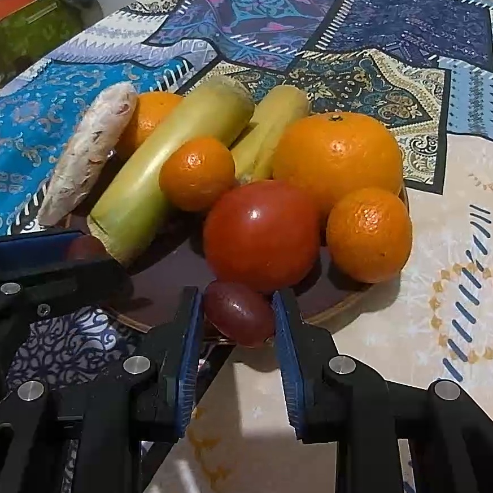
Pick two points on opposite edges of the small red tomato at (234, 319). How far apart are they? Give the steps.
Physical span ≈ 1.9 cm
Endpoints: (225, 335), (252, 290)
Apparent span = √((252 - 225)² + (335 - 290)²) = 52 px
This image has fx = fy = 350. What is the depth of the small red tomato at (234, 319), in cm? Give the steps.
Distance = focal length · physical span / apparent span = 350 · 1.9 / 52 = 12.8 cm
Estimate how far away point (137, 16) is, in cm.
42.5
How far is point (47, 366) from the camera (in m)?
0.15
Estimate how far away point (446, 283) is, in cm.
14.9
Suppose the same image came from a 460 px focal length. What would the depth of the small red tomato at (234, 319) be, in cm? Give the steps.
Distance = focal length · physical span / apparent span = 460 · 1.9 / 52 = 16.8 cm
